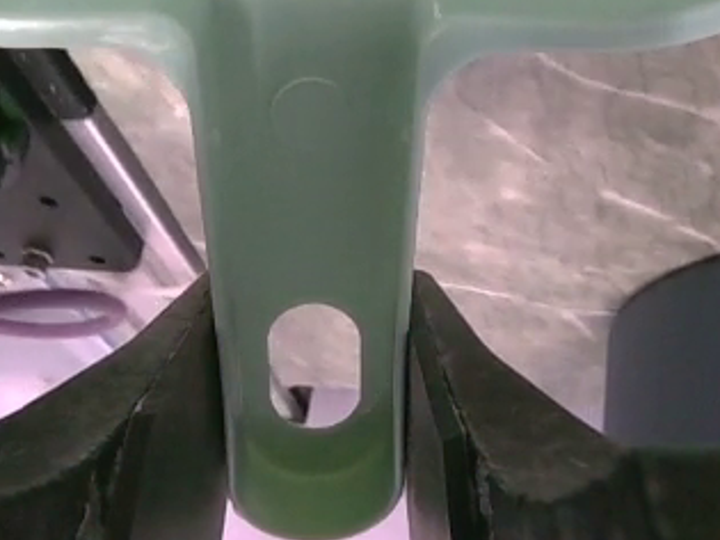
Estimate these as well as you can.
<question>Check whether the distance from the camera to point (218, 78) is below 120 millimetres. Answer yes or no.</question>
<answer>yes</answer>
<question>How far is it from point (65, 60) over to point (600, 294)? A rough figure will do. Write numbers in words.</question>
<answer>one hundred ninety-two millimetres</answer>
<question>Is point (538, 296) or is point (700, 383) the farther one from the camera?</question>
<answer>point (538, 296)</answer>
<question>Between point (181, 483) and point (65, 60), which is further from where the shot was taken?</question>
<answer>point (65, 60)</answer>
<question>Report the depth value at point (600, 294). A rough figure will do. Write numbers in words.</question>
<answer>three hundred fifteen millimetres</answer>
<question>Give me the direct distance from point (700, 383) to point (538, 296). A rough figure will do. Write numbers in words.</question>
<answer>seventy millimetres</answer>
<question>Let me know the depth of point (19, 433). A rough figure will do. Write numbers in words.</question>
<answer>eighty-three millimetres</answer>
